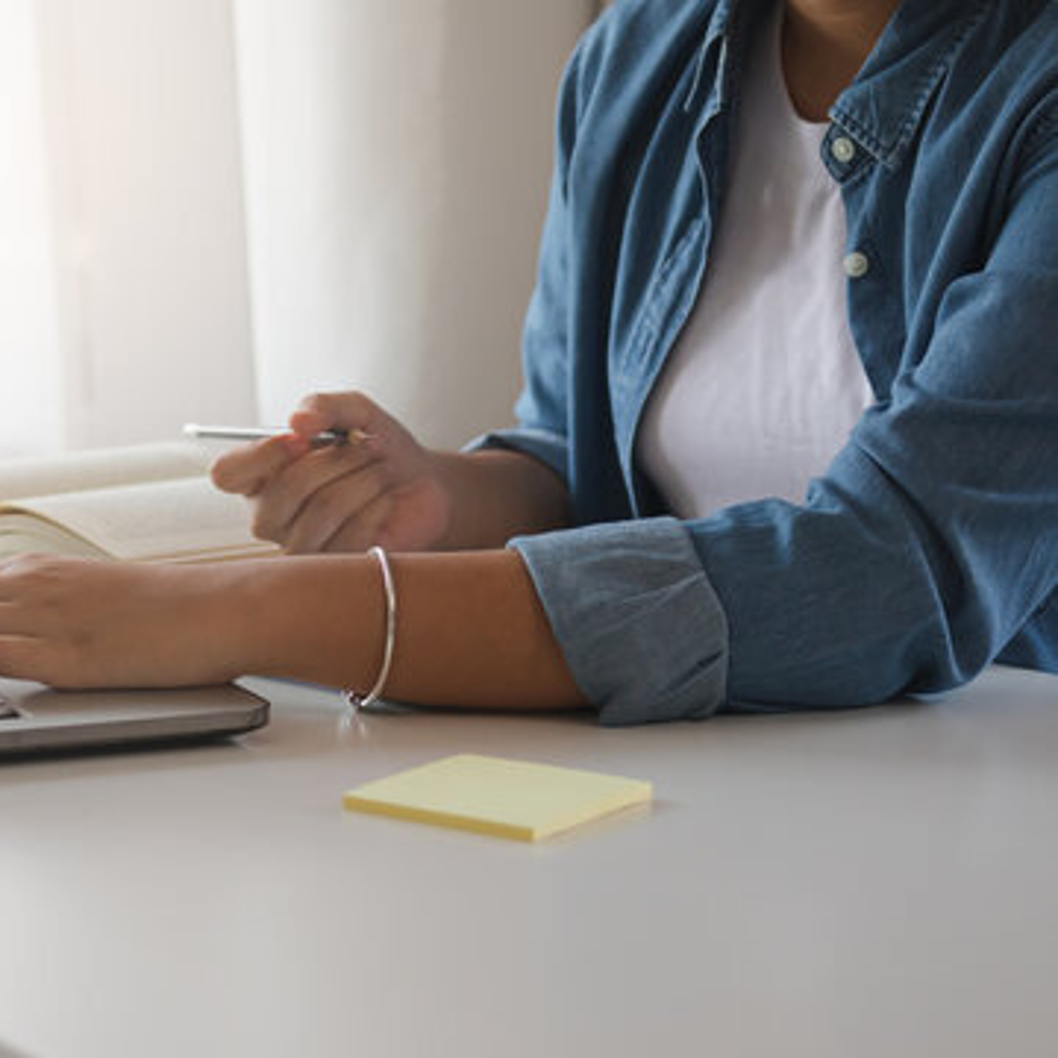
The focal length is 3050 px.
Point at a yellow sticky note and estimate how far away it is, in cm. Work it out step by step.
Position in the image: (498, 794)
Edges: (342, 794), (648, 797)
Size in pixels = sqrt((648 - 342)^2 + (797 - 794)^2) = 306 px
True size ≈ 11.7 cm
Distance = focal length * true size / size in pixels = 3050 * 11.7 / 306 = 116.6 cm
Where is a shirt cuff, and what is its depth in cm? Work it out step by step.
Position in the image: (633, 618)
Edges: (565, 530), (709, 715)
Size in pixels = sqrt((709 - 565)^2 + (715 - 530)^2) = 234 px
True size ≈ 10.1 cm
Distance = focal length * true size / size in pixels = 3050 * 10.1 / 234 = 131.6 cm
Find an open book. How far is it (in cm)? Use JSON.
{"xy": [24, 509], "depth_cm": 160.4}
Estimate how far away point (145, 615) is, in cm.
129.5
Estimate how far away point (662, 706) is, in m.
1.301
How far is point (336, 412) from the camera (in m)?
1.583
